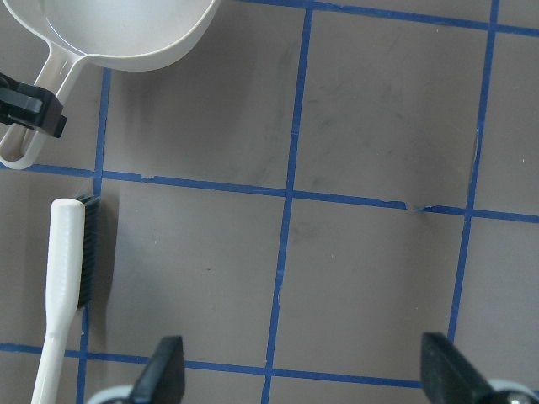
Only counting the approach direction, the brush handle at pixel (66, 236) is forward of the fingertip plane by 28.4 cm.
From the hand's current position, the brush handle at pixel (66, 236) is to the left.
